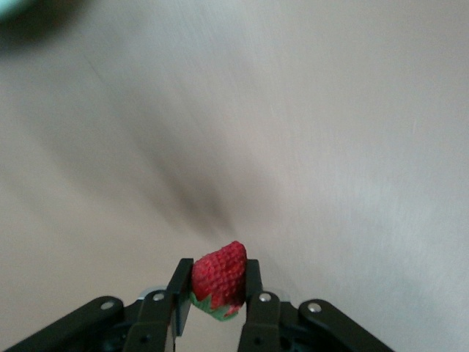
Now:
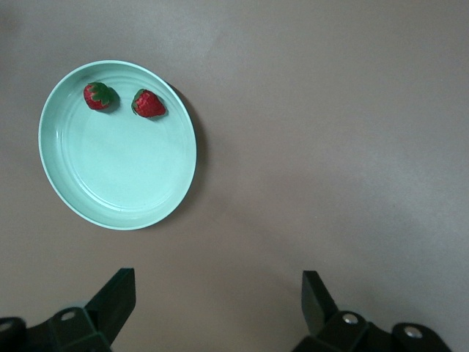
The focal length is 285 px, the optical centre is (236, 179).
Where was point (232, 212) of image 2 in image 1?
[131, 64]
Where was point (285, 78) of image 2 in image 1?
out of view
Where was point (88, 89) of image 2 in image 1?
out of view
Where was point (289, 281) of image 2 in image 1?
[197, 218]
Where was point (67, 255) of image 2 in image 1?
out of view
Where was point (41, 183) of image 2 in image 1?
out of view
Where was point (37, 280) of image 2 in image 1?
out of view
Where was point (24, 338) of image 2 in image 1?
on the gripper
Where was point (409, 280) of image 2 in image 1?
[396, 269]
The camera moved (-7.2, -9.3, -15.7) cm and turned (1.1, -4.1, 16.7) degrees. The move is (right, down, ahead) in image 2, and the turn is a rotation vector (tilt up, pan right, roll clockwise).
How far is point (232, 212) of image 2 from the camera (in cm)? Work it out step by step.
Match in image 1: (131, 64)
Lens distortion: small
Corrected for the turn = (131, 64) rotated by (-1.1, 4.1, -16.7) degrees = (127, 104)
Shift in y = 104 - 212 = -108 px
Pixels from centre = 104 - 179 = -75 px
Depth = (focal length × move down - pixels from centre × move ahead) / shift = (285 × (-9.3) - (-75) × (-15.7)) / (-108) = (-2650.5 - 1177.5) / (-108) = -3828 / (-108) = 35.4 cm
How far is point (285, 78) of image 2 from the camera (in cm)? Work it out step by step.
Match in image 1: out of view, so can't triangulate
Depth ≈ 31.7 cm
